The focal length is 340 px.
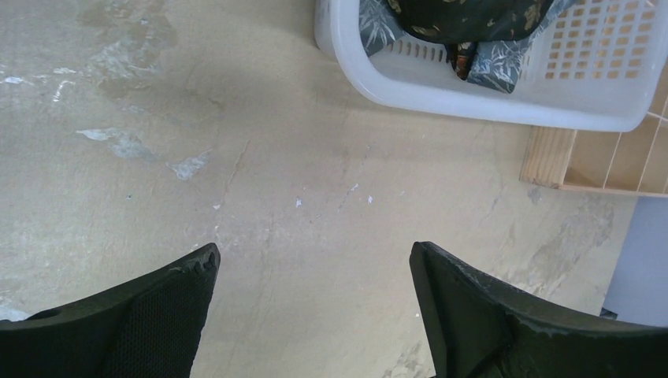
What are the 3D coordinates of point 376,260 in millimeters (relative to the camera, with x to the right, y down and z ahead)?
(37, 67, 334)

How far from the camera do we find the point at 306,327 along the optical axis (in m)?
0.310

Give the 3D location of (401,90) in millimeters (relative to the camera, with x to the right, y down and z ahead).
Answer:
(31, -52, 171)

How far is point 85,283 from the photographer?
0.213m

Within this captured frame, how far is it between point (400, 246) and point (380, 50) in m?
0.188

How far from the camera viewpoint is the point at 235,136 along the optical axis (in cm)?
23.8

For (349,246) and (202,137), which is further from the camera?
(349,246)

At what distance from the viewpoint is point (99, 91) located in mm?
193

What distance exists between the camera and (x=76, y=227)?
20.3 cm

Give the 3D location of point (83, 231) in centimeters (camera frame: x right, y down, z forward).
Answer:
(-15.7, 2.4, 20.6)

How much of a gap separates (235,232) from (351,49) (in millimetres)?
163

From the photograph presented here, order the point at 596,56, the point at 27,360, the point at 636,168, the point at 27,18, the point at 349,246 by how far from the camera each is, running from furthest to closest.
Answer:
1. the point at 636,168
2. the point at 596,56
3. the point at 349,246
4. the point at 27,18
5. the point at 27,360

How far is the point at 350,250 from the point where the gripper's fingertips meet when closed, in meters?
0.170

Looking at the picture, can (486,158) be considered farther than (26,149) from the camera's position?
Yes

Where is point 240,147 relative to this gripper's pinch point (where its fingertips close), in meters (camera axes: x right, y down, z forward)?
(-0.063, -0.057, 0.093)

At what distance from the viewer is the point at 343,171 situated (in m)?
0.290

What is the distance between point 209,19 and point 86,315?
197mm

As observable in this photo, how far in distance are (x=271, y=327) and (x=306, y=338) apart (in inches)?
1.56

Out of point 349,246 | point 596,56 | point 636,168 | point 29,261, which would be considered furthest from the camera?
point 636,168

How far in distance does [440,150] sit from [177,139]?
241 millimetres

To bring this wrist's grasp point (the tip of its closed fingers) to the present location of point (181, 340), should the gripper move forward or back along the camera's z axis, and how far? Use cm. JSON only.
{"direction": "back", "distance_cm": 3.7}

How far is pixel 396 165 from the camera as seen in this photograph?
1.041ft

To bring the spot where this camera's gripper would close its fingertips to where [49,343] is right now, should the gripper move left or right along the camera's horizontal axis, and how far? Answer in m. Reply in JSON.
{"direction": "left", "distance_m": 0.045}

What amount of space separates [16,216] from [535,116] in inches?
12.79

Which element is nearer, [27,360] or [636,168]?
[27,360]

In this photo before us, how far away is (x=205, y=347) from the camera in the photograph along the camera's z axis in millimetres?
265

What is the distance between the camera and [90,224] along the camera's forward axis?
0.207 meters
